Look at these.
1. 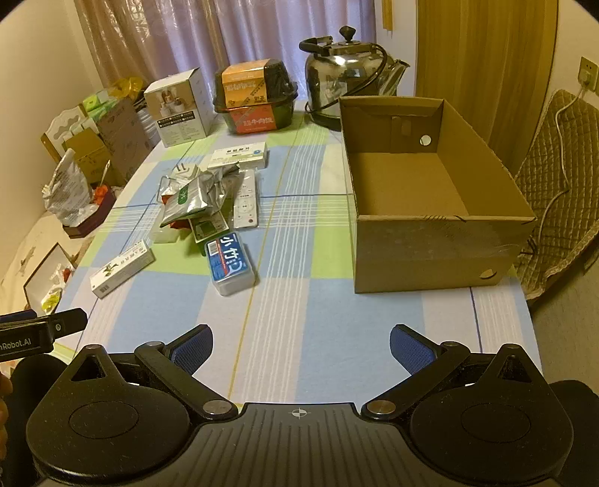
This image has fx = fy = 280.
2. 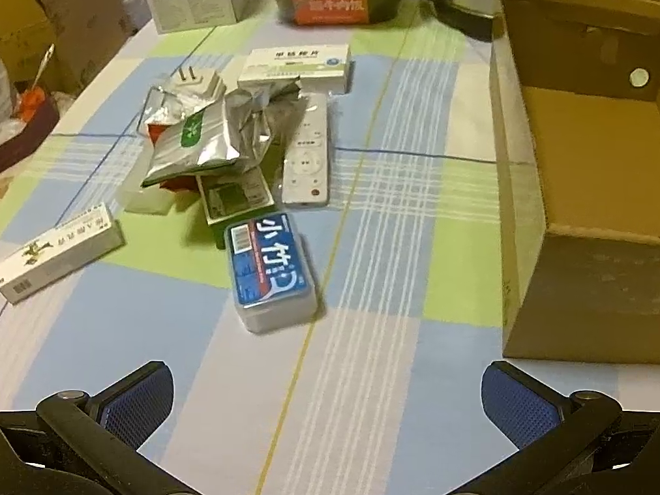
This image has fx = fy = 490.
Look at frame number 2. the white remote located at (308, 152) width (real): 0.041 metres.
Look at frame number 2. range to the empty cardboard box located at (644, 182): 0.390 metres.
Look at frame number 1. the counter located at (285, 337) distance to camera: 0.328 metres.
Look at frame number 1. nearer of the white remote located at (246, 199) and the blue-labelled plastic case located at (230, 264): The blue-labelled plastic case.
